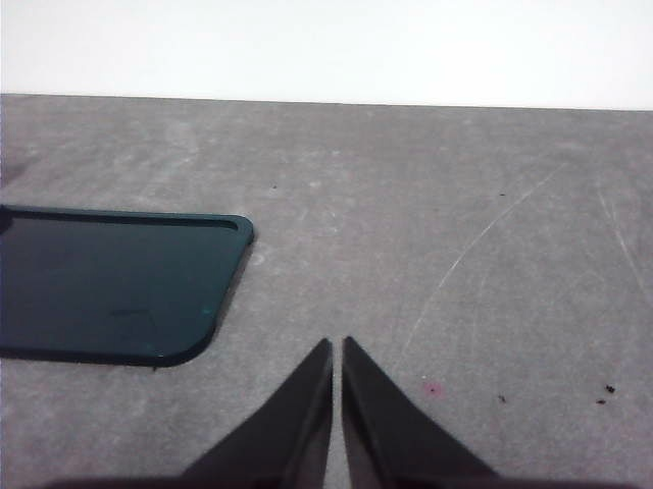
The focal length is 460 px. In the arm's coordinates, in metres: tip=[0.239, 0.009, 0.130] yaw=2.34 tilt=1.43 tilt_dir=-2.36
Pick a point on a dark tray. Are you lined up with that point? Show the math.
Dark tray: at (103, 289)
Going straight down, the gripper lands: below the picture
Gap right in the picture ≈ -0.166 m
Gap up in the picture ≈ 0.171 m
Picture right, in the arm's axes = (cos(yaw), sin(yaw)) = (cos(2.34), sin(2.34)) = (-0.696, 0.718)
Picture up, in the arm's axes = (-sin(yaw), cos(yaw)) = (-0.718, -0.696)
Move = gap right × picture right + gap up × picture up = -0.166 × (-0.696, 0.718) + 0.171 × (-0.718, -0.696) = (-0.007, -0.238) m
New position = tip + move = (0.239, 0.009) + (-0.007, -0.238) = (0.232, -0.229) m
Length of the move = √((-0.007)² + (-0.238)²) = 0.238 m
Lined up (within 0.02 m)? 0.238 ≥ 0.02, so no
